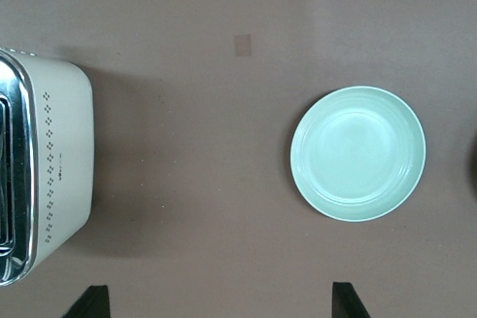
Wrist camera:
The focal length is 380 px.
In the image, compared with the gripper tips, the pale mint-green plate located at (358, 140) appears higher.
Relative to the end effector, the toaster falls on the left.
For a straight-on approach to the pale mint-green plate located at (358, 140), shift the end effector 6.9 inches to the right and 1.6 inches up.
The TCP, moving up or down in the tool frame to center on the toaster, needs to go 2.3 inches up.
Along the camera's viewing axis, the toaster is 14.3 inches out.
